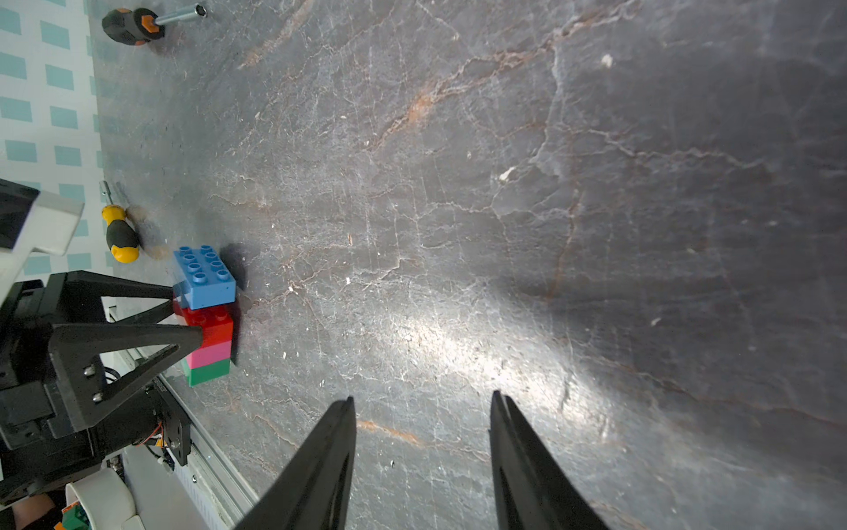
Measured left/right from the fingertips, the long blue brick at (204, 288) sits 18 centimetres left.
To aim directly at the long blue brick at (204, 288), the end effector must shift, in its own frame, down.
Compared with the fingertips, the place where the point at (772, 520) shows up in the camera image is lower.
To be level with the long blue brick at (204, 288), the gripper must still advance 15 centimetres.
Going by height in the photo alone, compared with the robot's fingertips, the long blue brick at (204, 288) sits higher.
